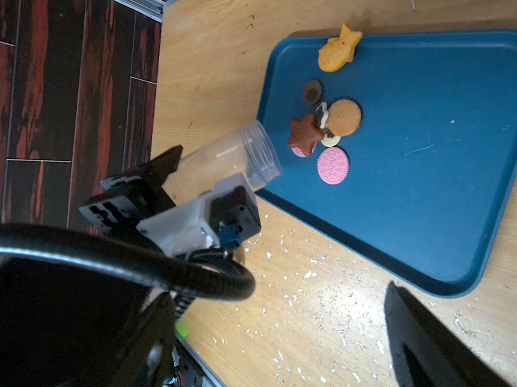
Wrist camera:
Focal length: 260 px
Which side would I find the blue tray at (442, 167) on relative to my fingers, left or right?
right
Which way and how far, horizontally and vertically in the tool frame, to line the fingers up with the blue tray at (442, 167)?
0.153 m to the right; 0.029 m down
